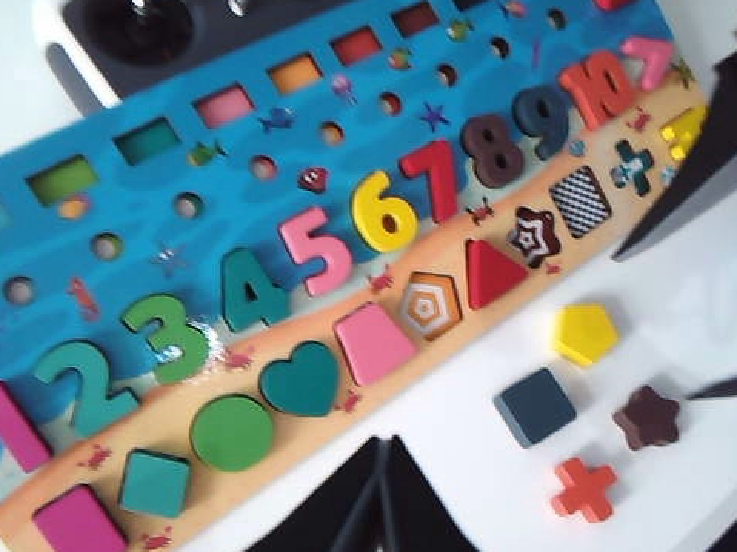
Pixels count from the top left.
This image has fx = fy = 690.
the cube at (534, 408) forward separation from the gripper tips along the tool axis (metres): 0.196
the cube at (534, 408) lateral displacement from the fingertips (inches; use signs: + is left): -2.2
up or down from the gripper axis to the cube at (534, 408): down
